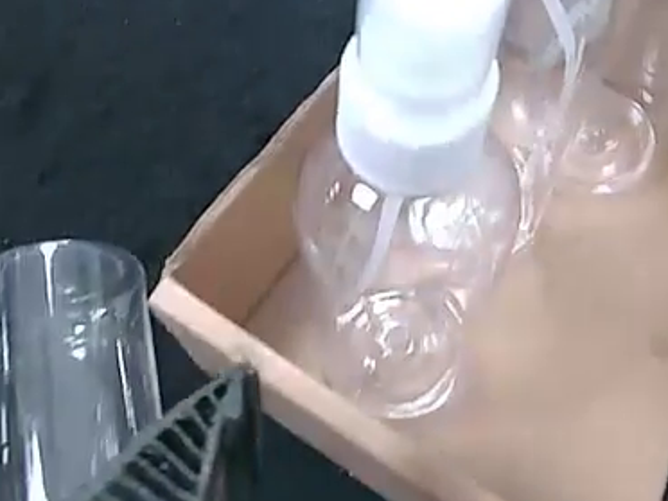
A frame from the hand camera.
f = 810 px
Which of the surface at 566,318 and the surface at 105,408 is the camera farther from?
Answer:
surface at 566,318
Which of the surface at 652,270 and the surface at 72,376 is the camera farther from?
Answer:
surface at 652,270
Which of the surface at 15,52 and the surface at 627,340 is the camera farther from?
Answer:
surface at 15,52
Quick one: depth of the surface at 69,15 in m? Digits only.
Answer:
0.284
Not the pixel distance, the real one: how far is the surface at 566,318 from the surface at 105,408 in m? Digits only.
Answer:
0.121
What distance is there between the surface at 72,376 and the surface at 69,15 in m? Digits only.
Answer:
0.147
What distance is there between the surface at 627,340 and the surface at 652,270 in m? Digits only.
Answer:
0.022
